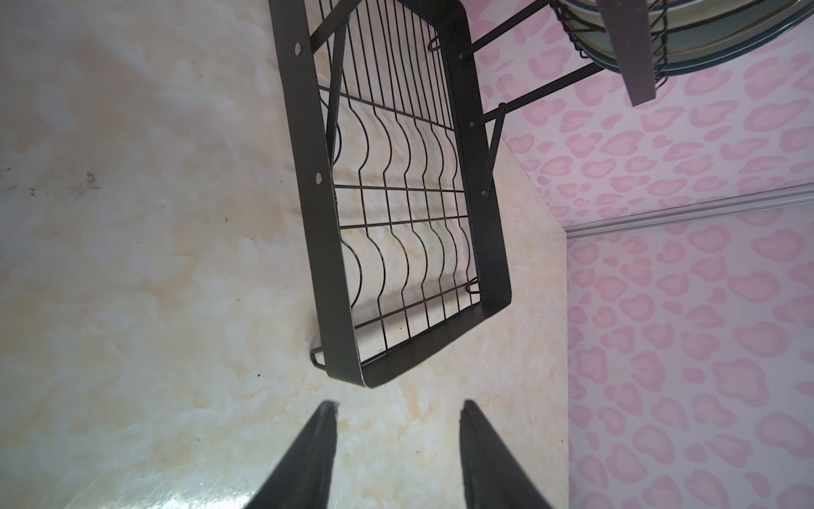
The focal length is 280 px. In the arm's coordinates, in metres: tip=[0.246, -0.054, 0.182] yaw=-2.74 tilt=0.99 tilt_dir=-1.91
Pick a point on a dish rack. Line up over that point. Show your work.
Dish rack: pixel (323, 221)
Where the gripper would land: (232, 360)
Gap right in the picture ≈ 0.036 m
Gap up in the picture ≈ 0.095 m
Picture right, in the arm's axes = (cos(yaw), sin(yaw)) = (cos(-2.74), sin(-2.74)) = (-0.920, -0.391)
Picture up, in the arm's axes = (-sin(yaw), cos(yaw)) = (0.391, -0.920)
Move = gap right · picture right + gap up · picture up = 0.036 · (-0.920, -0.391) + 0.095 · (0.391, -0.920) = (0.004, -0.101) m
Goal = tip + move = (0.246, -0.054) + (0.004, -0.101) = (0.250, -0.155) m
Distance to move = √(0.004² + (-0.101)²) = 0.101 m
Lined up before the move (within 0.02 m)? 0.101 ≥ 0.02, so no
